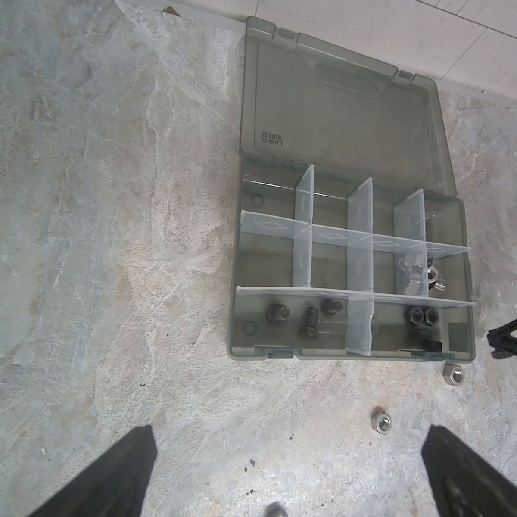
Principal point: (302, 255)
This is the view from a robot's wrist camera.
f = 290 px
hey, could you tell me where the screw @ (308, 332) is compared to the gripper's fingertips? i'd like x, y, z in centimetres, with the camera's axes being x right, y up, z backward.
(2.1, -1.0, -23.0)

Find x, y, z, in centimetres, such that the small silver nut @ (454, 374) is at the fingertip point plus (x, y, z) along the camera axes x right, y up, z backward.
(22.6, -7.6, -30.0)

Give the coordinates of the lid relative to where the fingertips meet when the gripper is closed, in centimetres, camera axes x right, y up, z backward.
(7.1, 26.5, -31.4)

